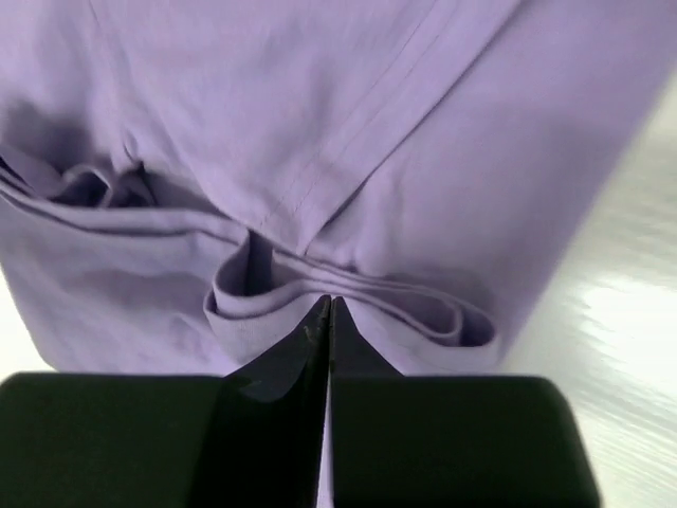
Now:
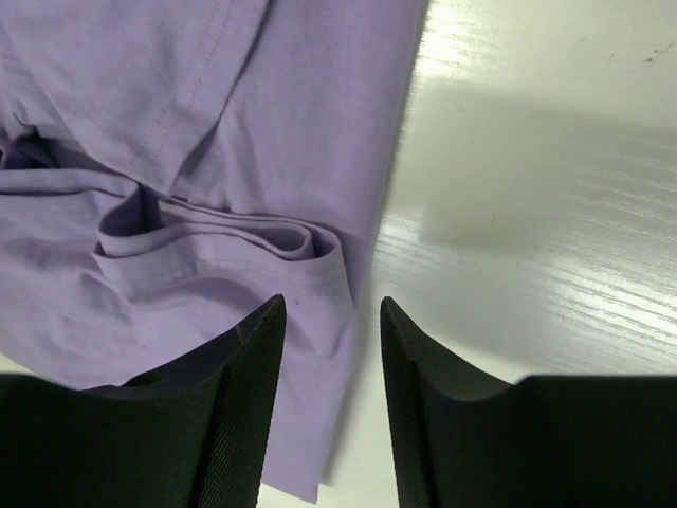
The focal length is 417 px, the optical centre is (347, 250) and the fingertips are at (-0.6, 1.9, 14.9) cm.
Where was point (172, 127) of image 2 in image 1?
[315, 183]
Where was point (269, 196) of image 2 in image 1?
[409, 261]
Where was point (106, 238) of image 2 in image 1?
[224, 296]
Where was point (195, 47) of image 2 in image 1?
[359, 97]
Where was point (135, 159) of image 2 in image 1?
[271, 216]
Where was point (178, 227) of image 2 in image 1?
[296, 283]
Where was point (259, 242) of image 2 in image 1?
[399, 315]
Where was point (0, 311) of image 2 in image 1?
[71, 339]
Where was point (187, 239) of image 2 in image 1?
[305, 298]
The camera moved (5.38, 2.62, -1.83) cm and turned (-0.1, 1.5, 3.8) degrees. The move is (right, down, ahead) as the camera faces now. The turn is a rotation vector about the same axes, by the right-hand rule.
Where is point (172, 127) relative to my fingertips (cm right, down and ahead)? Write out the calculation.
Match in image 1: (315, 183)
Lens distortion: small
Without the rotation = (315, 183) rotated by (0.1, -1.5, -3.8) degrees = (300, 185)
Parallax in x = 300 - 172 = 128 px
Pixels from centre = 300 - 347 = -47 px
Depth = (focal length × move right - pixels from centre × move ahead) / parallax = (417 × 5.38 - (-47) × (-1.83)) / 128 = (2243.46 - 86.01) / 128 = 2157.45 / 128 = 16.9 cm
Right of the camera = (x - centre x) × depth / focal length = (172 - 347) × 16.9 / 417 = -7.1 cm
Down from the camera = (y - centre y) × depth / focal length = (127 - 250) × 16.9 / 417 = -5.0 cm
Offset = (right, down, depth) - fingertips = (-7.1, -5.0, 16.9) - (-0.6, 1.9, 14.9) = (-6.5, -6.9, 2.0) cm
Between the fingers? no
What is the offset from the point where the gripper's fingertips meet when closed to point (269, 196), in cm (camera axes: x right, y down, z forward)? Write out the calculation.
Match in image 1: (409, 261)
Lens distortion: small
Without the rotation = (409, 261) rotated by (0.1, -1.5, -3.8) degrees = (398, 256)
Parallax in x = 398 - 269 = 129 px
Pixels from centre = 398 - 347 = 51 px
Depth = (focal length × move right - pixels from centre × move ahead) / parallax = (417 × 5.38 - 51 × (-1.83)) / 129 = (2243.46 - (-93.33)) / 129 = 2336.79 / 129 = 18.1 cm
Right of the camera = (x - centre x) × depth / focal length = (269 - 347) × 18.1 / 417 = -3.4 cm
Down from the camera = (y - centre y) × depth / focal length = (196 - 250) × 18.1 / 417 = -2.3 cm
Offset = (right, down, depth) - fingertips = (-3.4, -2.3, 18.1) - (-0.6, 1.9, 14.9) = (-2.8, -4.2, 3.2) cm
Between the fingers? no
